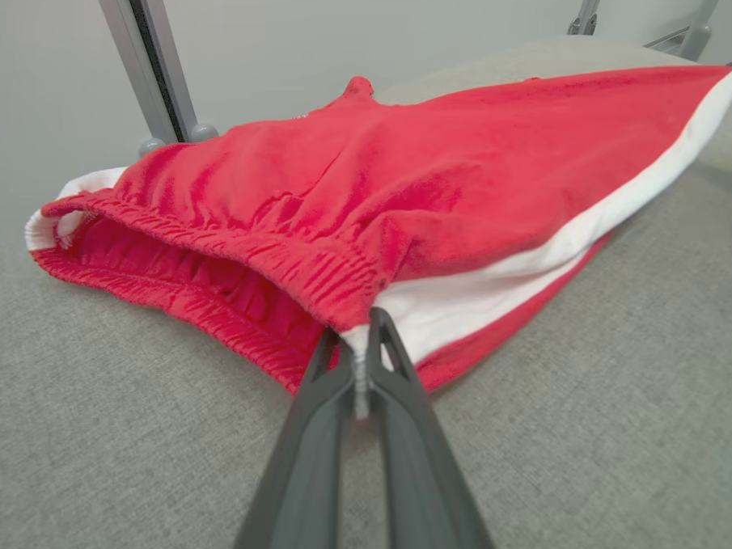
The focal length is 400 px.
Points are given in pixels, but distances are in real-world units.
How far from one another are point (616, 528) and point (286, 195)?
16.8cm

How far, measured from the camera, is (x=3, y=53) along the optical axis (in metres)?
0.393

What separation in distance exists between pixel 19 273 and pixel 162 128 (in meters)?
0.409

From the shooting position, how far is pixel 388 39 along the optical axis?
26.76 inches

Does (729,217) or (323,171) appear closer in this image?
(323,171)

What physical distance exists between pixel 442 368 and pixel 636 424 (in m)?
0.072

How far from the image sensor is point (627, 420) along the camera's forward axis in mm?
137

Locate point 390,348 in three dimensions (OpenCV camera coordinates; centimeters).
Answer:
(0.6, 1.7, 9.1)

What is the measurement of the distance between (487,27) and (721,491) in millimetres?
902

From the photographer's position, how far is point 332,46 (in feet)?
2.051

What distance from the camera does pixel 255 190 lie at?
0.176 meters

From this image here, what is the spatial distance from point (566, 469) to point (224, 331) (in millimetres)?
128

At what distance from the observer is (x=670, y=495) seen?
0.121m

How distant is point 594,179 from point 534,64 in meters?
0.286

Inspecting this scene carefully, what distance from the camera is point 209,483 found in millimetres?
121

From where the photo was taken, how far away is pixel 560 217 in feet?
0.569

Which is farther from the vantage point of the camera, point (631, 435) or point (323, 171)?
point (323, 171)

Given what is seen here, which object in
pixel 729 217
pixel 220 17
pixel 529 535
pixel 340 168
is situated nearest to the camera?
pixel 529 535

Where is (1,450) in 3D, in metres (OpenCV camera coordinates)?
(-0.124, 0.060, 0.129)

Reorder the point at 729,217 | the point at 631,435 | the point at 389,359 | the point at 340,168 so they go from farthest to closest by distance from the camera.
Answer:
the point at 729,217 → the point at 340,168 → the point at 631,435 → the point at 389,359

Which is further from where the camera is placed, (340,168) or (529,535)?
(340,168)

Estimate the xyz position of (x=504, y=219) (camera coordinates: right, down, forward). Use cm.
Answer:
(5.7, -2.3, 16.6)

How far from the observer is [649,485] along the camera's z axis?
0.123 m
